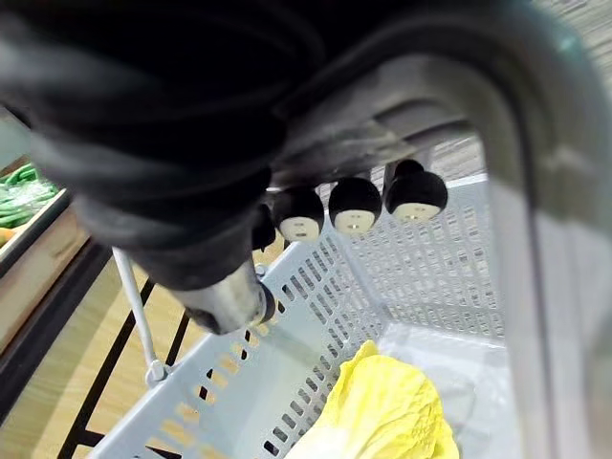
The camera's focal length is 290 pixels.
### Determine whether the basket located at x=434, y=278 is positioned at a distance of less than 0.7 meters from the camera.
yes

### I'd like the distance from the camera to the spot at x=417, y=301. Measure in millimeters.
The camera is 334 millimeters from the spot at x=417, y=301.

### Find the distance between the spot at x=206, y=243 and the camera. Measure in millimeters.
That's 62 millimeters.

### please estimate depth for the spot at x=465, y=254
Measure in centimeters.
It's 26.7 centimeters away.

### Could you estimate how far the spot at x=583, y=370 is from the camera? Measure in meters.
Estimated at 0.057 meters.

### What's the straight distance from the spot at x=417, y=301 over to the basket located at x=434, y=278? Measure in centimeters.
4.5 centimeters

